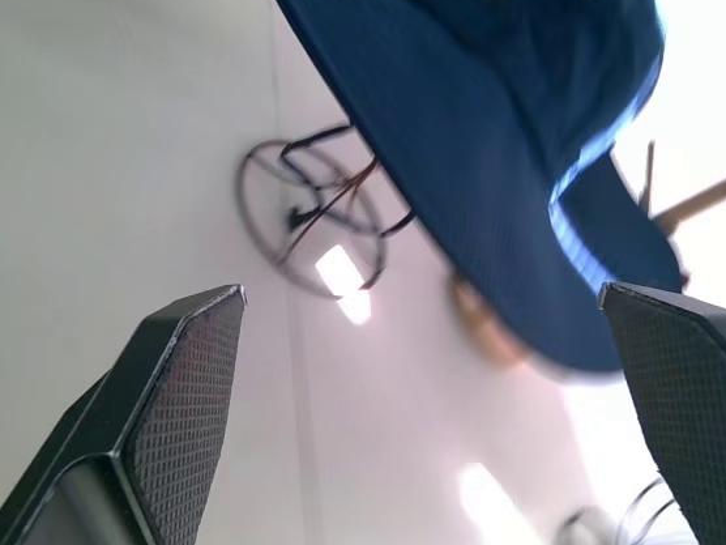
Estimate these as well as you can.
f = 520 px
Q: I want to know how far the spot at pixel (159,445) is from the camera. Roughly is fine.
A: 7 cm
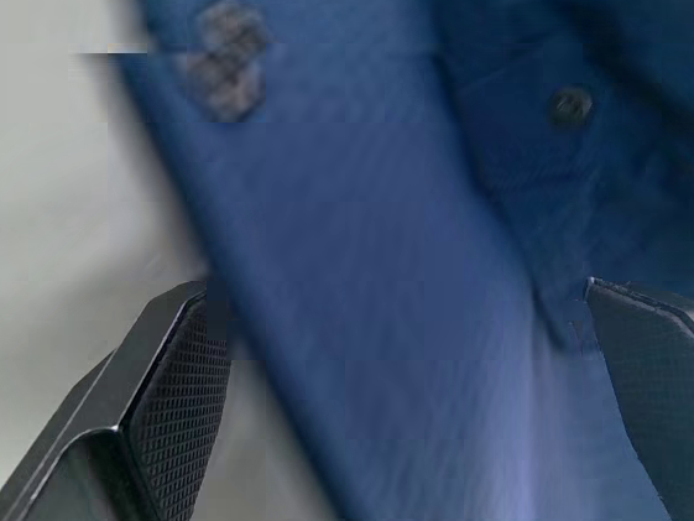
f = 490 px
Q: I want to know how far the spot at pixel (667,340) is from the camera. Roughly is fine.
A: 8 cm
